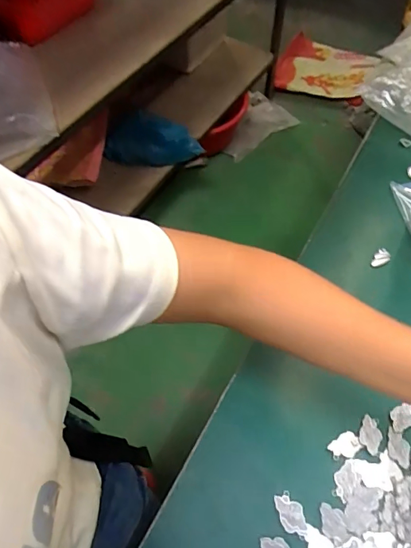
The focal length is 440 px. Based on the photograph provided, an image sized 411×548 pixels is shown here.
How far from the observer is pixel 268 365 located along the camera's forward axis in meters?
0.468

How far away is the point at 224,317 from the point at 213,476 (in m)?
0.173

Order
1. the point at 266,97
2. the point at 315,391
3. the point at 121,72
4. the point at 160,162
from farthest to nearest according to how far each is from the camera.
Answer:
1. the point at 266,97
2. the point at 160,162
3. the point at 121,72
4. the point at 315,391

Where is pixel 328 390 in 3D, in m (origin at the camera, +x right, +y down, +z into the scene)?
(0.130, 0.124, 0.463)

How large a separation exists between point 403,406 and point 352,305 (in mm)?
221

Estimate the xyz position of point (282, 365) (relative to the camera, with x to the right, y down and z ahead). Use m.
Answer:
(0.082, 0.099, 0.469)

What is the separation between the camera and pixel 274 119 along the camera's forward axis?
1647 mm

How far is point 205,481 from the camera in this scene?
1.373 feet

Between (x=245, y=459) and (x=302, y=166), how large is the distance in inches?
55.18

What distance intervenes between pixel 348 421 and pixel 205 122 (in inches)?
44.48

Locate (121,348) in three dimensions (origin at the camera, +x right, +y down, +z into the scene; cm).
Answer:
(-23.6, 20.8, 122.2)

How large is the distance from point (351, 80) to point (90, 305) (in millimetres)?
1748

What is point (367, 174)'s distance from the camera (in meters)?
0.640

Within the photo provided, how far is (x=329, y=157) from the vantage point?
5.394 ft

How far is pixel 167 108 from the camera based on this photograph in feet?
4.445

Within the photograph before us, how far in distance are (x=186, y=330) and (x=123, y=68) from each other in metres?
0.637

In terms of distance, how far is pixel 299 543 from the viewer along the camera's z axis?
39.2cm

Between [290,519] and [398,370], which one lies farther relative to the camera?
[290,519]

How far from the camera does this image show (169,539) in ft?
1.300

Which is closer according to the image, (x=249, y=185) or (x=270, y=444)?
(x=270, y=444)

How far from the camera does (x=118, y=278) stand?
28.6cm

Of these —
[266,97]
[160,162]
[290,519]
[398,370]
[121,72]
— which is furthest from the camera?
[266,97]

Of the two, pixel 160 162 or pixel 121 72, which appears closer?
pixel 121 72
